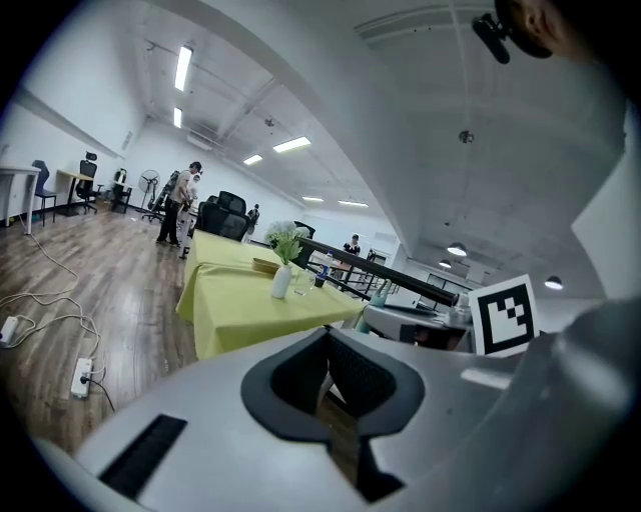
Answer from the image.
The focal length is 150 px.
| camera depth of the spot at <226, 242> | 1067 millimetres. |
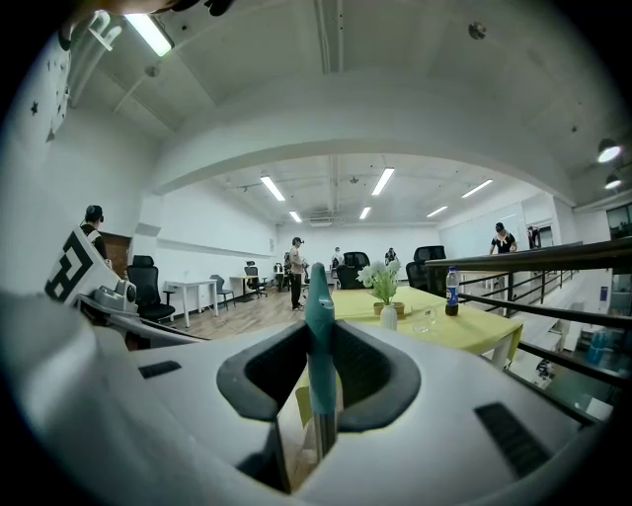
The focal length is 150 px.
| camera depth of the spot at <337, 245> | 5560 millimetres. |
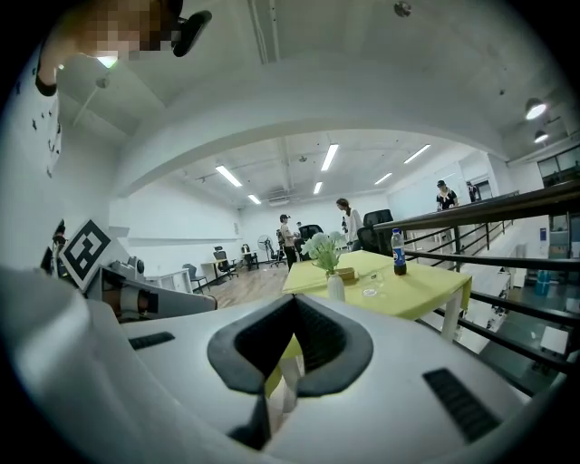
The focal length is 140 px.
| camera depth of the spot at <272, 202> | 5663 millimetres. |
